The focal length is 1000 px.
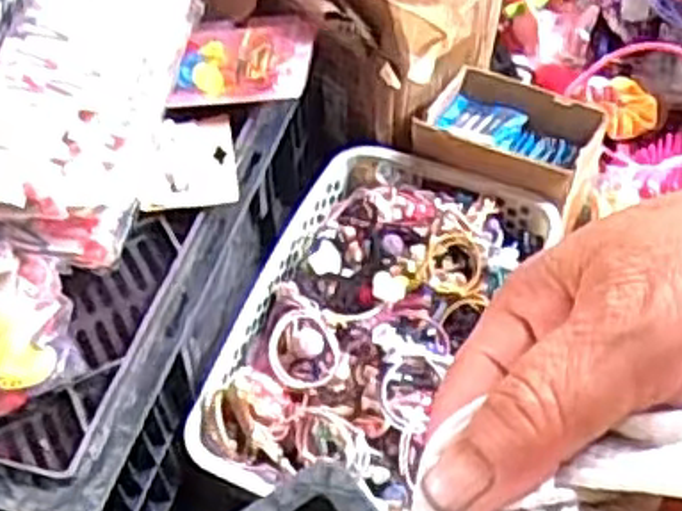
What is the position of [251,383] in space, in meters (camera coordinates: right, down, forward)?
(-0.059, 0.086, 0.687)

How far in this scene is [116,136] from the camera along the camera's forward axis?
0.625 meters

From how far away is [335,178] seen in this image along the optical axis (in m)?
0.819

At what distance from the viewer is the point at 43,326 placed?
0.587m

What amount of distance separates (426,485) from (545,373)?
0.035m

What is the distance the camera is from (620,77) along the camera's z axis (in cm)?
92.9

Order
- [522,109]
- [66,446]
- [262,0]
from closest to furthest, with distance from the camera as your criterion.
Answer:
[66,446]
[262,0]
[522,109]

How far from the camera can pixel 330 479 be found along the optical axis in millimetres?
494

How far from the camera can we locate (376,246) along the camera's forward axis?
0.760 m

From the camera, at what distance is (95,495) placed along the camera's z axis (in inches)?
22.19

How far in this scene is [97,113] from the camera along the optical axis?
24.46 inches

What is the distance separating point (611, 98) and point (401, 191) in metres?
0.258

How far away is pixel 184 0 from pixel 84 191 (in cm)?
19.4

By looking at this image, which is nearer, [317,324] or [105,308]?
[105,308]

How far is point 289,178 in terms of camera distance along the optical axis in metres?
0.781

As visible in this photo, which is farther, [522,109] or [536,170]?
[522,109]

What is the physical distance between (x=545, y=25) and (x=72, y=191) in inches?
22.25

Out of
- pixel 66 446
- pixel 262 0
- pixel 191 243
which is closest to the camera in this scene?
pixel 66 446

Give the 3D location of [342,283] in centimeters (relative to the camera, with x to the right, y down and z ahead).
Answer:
(0.2, 2.1, 75.0)

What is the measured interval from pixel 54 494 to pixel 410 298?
0.894 feet

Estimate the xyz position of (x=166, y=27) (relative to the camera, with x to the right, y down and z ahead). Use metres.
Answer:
(-0.117, -0.154, 0.699)

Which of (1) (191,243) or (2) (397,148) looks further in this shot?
(2) (397,148)

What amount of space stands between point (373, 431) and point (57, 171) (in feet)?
0.830
